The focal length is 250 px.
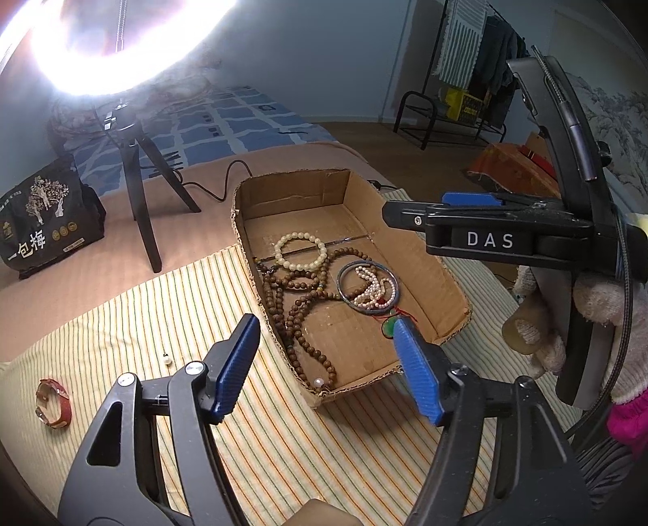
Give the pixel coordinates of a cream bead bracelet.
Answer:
(301, 252)

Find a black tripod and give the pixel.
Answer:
(134, 162)

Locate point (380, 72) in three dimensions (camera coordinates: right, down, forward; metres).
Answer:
(0.434, -1.414, 1.515)

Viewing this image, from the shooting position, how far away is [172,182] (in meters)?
0.28

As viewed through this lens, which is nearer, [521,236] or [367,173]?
[521,236]

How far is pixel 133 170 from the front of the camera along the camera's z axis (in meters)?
0.21

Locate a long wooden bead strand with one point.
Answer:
(300, 316)

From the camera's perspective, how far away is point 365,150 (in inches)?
53.99

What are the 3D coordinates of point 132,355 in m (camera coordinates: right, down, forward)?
(-0.193, 0.101, 0.179)

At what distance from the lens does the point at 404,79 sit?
1627 millimetres

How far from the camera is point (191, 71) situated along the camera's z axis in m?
0.65

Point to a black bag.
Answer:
(45,219)

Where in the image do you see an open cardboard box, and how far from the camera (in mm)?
(292, 182), 323 mm

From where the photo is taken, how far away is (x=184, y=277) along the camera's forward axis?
255mm

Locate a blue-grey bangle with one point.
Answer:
(339, 285)

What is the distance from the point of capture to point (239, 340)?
9.3 cm

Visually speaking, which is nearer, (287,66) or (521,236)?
(521,236)

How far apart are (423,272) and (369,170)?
0.32m

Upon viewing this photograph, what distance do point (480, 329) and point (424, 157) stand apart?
1.50 metres

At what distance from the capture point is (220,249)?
295mm

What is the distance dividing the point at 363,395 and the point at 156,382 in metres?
0.18

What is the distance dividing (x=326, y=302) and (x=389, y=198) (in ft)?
0.81

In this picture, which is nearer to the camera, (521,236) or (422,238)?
(521,236)
